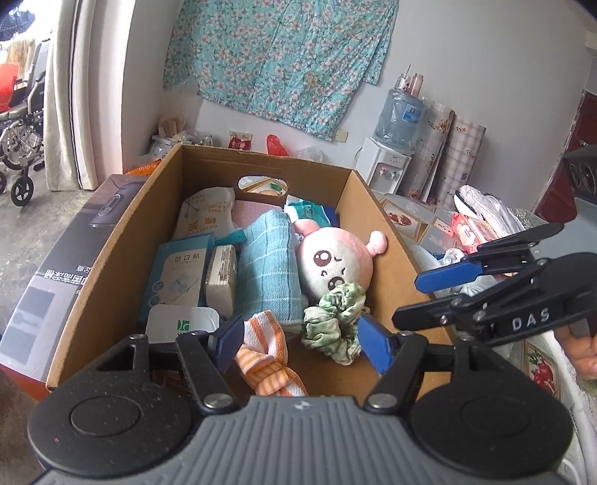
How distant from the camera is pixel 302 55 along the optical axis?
1.459 m

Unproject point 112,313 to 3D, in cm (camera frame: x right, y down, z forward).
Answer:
(-15.4, 4.8, 19.2)

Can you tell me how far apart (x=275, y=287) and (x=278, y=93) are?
1678mm

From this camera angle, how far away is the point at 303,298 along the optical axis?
325 mm

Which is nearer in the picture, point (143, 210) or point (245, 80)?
point (143, 210)

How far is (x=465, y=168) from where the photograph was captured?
1758 millimetres

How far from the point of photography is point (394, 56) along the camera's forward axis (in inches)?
57.21

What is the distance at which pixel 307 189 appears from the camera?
459mm

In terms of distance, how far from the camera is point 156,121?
1534 millimetres

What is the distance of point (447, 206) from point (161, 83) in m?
2.245

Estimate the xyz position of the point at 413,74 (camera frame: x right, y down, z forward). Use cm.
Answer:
(77.2, -123.0, 152.2)

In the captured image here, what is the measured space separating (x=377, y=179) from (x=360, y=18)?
112.3 cm

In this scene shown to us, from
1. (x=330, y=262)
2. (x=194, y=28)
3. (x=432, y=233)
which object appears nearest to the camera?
(x=330, y=262)

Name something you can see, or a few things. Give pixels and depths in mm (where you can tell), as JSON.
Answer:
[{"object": "dark printed carton", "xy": [71, 257], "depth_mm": 362}, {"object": "open cardboard box", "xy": [377, 220], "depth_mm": 347}, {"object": "teal folded towel", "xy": [267, 261], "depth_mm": 317}, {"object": "water dispenser", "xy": [390, 153]}, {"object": "orange striped cloth", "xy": [267, 358], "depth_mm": 224}, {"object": "green scrunchie", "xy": [332, 317], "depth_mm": 286}]

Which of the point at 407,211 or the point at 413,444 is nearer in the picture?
the point at 413,444

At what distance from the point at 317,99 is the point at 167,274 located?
5.610ft

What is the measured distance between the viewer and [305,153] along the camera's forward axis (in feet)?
5.710

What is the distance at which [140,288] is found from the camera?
0.261 m
